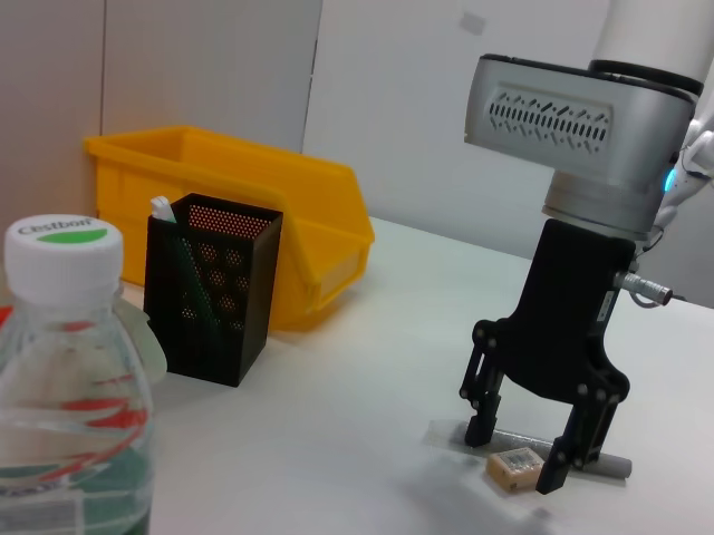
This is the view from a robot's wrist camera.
Estimate the physical length of the trash can from the picture.
A. 18.5 cm B. 13.0 cm C. 26.4 cm
=> B
What's the distance to the pen holder from the camera position?
A. 20.8 cm B. 44.5 cm
=> B
To grasp the pen holder, what opening width is needed?
A. 19.8 cm B. 9.2 cm C. 4.3 cm
=> B
I need the width of the trash can.
A. 5.4 cm B. 9.2 cm
=> B
How much does the pen holder measure along its longest side?
A. 13.0 cm B. 43.4 cm C. 23.7 cm D. 7.1 cm
=> A
Checking: how far is the glue at (608, 464) from the pen holder at (214, 288)?
A. 60.7 cm B. 27.9 cm
=> B
What's the depth of the eraser in this frame?
A. 64.2 cm B. 26.7 cm C. 41.4 cm
=> C
